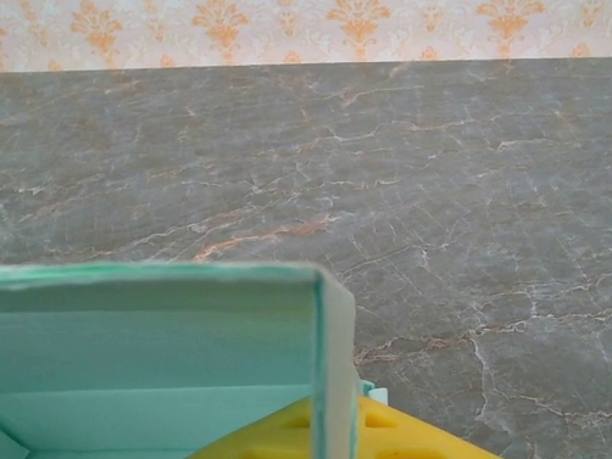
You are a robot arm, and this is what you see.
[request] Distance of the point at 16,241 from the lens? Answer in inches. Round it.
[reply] 13 in, roughly.
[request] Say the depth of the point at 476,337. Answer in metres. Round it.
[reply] About 0.21 m from the camera.
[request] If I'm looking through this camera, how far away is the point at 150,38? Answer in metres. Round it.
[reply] The camera is 0.53 m from the point at 150,38.
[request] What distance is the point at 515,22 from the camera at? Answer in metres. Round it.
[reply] The point at 515,22 sits about 0.44 m away.
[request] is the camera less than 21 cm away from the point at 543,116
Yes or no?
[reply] No
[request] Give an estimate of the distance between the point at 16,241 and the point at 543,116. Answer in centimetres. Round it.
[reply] Best guess: 38 cm.
